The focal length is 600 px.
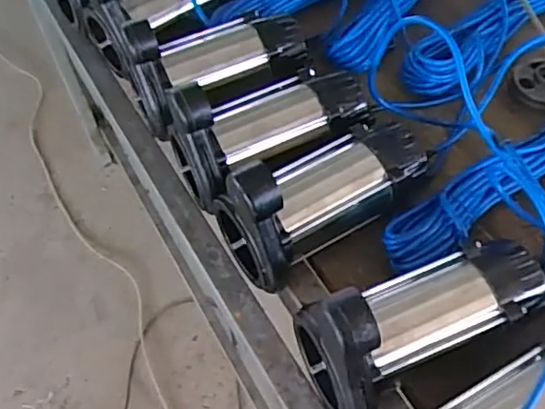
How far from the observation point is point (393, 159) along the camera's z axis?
67.0 cm

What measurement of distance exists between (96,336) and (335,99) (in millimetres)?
1079

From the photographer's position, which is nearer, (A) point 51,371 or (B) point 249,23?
(B) point 249,23

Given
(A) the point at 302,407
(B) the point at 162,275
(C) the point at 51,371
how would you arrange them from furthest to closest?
(B) the point at 162,275 → (C) the point at 51,371 → (A) the point at 302,407

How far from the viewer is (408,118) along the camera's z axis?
0.81 meters

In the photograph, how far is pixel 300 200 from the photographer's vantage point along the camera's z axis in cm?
64.1

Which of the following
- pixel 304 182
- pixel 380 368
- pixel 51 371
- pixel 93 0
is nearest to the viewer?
pixel 380 368

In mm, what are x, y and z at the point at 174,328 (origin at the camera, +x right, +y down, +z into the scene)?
(-254, 322, 1553)

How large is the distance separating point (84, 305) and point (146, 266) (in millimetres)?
193

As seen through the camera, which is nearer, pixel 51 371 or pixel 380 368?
pixel 380 368

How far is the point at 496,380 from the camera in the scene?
51.7cm

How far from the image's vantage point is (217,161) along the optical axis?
677mm

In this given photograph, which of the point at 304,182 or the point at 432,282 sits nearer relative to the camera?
the point at 432,282

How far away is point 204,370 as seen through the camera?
1.48 metres

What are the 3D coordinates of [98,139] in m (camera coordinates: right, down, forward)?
(-0.541, -0.201, 1.863)

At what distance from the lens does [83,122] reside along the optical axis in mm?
1848

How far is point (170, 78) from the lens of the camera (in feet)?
2.60

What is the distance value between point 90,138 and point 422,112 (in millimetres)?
1293

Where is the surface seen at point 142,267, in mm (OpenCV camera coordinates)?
(-362, 175, 1661)

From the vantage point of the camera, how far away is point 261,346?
63.6 centimetres

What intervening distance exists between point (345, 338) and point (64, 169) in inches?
68.01

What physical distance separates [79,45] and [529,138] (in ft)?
2.22

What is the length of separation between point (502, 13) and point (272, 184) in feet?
1.71
